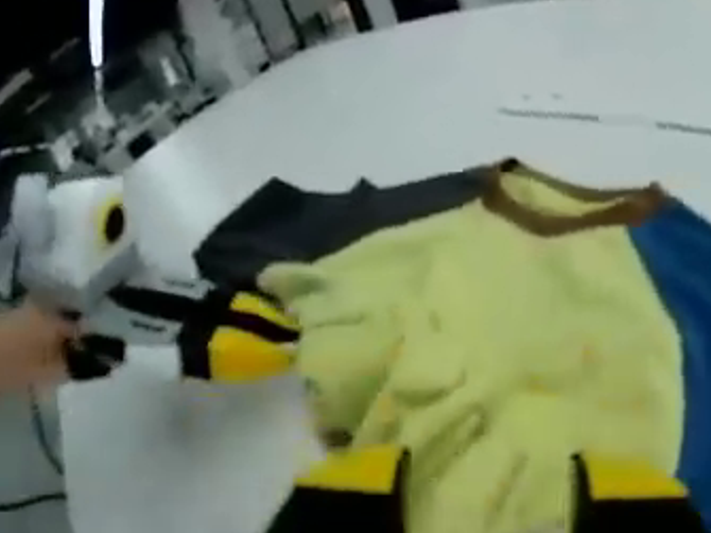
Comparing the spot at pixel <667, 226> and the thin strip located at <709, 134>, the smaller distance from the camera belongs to the spot at pixel <667, 226>.
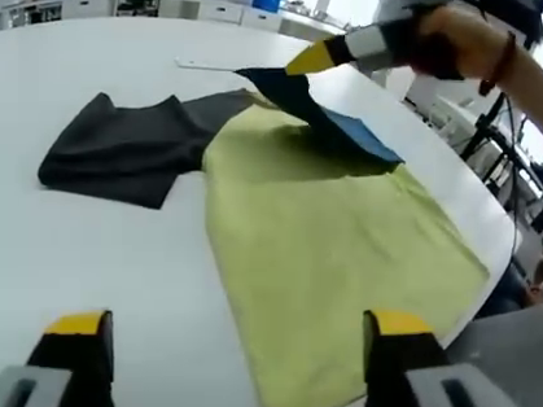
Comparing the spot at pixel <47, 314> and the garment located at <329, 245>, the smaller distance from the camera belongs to the spot at pixel <47, 314>.
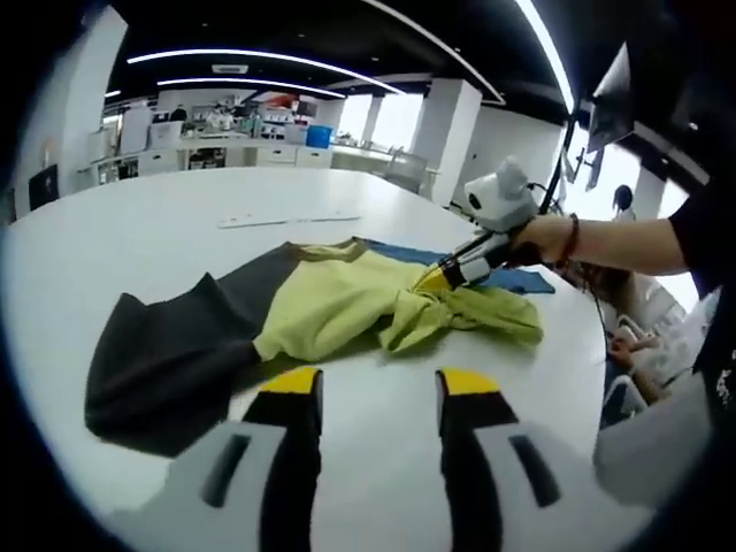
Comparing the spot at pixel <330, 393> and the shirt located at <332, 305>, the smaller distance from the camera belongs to the spot at pixel <330, 393>.
